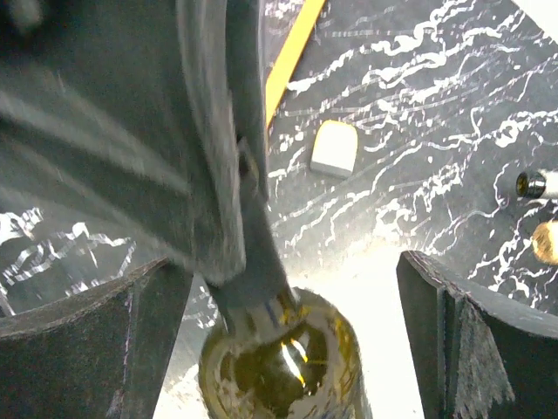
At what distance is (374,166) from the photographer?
40.0 cm

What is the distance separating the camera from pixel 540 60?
0.471 metres

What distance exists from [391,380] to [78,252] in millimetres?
301

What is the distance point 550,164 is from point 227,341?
44.0 centimetres

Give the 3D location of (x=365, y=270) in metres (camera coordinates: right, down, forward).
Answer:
(0.084, 0.058, 0.357)

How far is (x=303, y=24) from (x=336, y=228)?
24.3 cm

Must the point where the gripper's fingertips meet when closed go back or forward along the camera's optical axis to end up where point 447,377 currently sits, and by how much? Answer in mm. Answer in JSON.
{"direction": "back", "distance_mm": 56}

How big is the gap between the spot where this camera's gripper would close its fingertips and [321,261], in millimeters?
215

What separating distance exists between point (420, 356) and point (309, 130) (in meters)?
0.326

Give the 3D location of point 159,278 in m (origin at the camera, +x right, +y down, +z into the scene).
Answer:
(-0.037, 0.021, 0.120)

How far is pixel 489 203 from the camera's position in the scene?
0.389 m

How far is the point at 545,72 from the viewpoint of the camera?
0.463 metres

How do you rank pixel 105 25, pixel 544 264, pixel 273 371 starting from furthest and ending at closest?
pixel 544 264, pixel 273 371, pixel 105 25

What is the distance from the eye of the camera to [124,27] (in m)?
0.069

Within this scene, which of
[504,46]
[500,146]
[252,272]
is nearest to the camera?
[252,272]

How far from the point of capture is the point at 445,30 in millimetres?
481

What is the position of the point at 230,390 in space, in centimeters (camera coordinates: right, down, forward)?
(-1.8, 6.9, 14.6)

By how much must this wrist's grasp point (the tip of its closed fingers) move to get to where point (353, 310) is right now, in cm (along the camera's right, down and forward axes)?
(6.2, 7.4, 19.4)

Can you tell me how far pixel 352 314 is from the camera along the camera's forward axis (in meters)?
0.342

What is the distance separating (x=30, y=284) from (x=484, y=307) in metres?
0.372

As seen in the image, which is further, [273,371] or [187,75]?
[273,371]

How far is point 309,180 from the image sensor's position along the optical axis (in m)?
0.391

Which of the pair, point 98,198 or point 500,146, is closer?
point 98,198

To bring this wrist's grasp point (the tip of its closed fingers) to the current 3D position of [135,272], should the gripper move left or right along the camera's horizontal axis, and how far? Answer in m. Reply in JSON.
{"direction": "left", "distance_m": 0.050}

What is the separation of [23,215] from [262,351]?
12.66 inches

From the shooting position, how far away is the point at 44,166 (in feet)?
0.297

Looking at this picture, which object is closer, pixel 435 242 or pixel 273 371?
pixel 273 371
